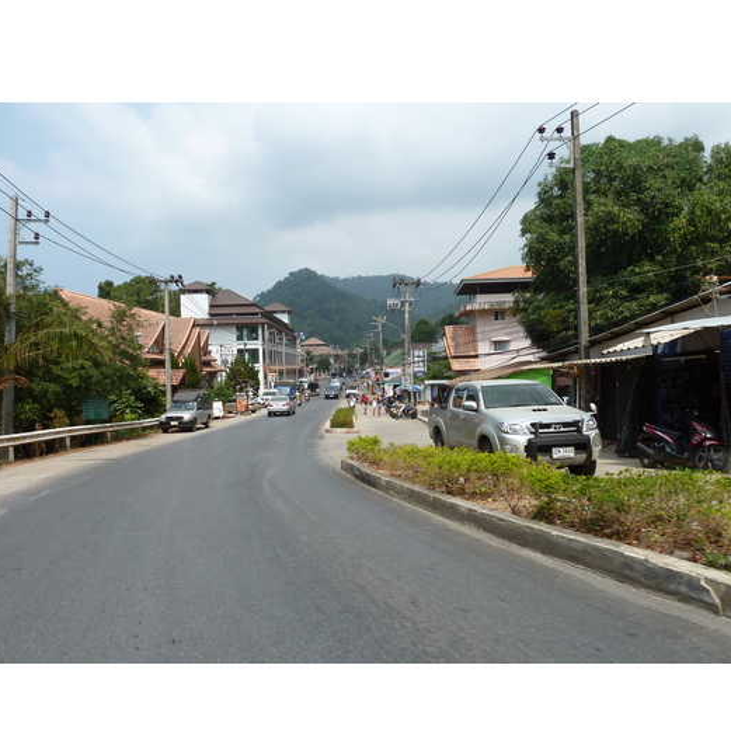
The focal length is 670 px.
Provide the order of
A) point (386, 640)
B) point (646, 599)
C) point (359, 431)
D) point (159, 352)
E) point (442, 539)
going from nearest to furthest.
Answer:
point (386, 640) < point (646, 599) < point (442, 539) < point (359, 431) < point (159, 352)

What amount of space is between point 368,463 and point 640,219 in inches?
596

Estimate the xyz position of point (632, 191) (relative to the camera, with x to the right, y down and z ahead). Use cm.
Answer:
(923, -602, 2323)

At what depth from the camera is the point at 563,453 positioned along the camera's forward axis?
10.4 meters

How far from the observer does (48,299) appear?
21.0 metres

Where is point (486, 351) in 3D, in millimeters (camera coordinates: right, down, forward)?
(9632, -1106, 53247)

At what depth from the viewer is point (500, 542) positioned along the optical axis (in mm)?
6798

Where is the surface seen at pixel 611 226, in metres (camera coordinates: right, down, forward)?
(8.39, -4.74, 22.90)

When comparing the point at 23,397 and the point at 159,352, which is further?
the point at 159,352

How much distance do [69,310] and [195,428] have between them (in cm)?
1320

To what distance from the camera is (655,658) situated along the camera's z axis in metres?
3.73

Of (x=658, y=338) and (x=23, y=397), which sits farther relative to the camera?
(x=23, y=397)

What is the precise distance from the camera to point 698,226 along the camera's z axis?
2039 centimetres

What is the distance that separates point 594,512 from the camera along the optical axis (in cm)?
608

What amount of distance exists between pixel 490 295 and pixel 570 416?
159 feet

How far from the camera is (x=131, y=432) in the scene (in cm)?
2941

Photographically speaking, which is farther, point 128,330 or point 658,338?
point 128,330

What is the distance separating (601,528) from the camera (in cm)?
605

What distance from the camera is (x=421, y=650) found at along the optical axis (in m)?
3.87

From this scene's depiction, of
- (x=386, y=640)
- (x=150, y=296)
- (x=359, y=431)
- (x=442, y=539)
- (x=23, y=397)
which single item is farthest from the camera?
(x=150, y=296)

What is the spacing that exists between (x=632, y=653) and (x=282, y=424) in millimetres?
32517

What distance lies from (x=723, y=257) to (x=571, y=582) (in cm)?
1690

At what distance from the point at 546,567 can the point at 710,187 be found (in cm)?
2167
